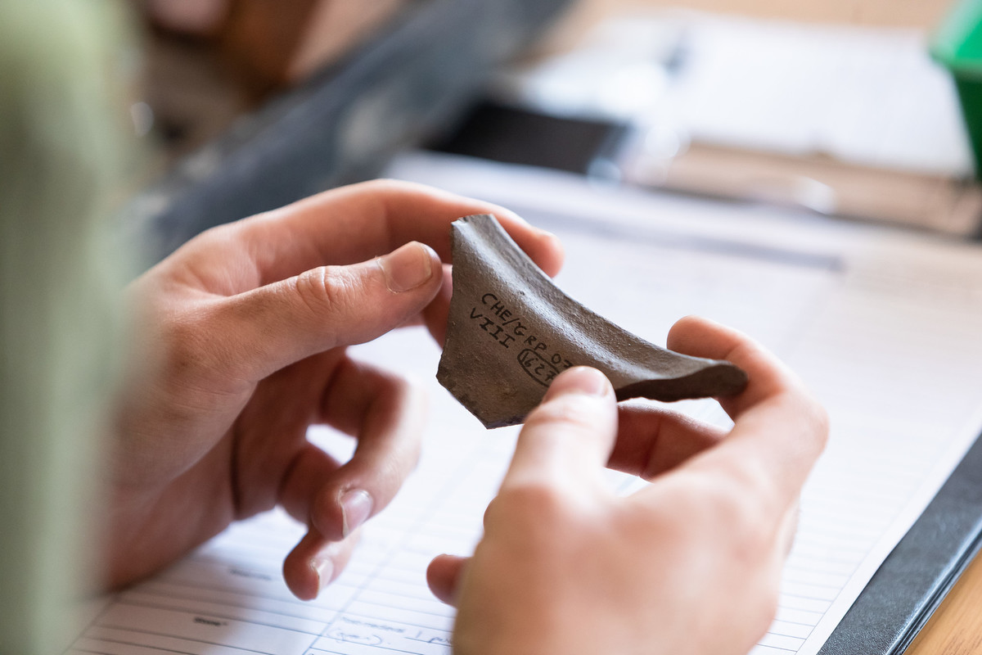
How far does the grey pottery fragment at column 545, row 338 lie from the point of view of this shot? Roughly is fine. 36 centimeters
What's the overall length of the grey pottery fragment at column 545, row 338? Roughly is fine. 8 centimeters
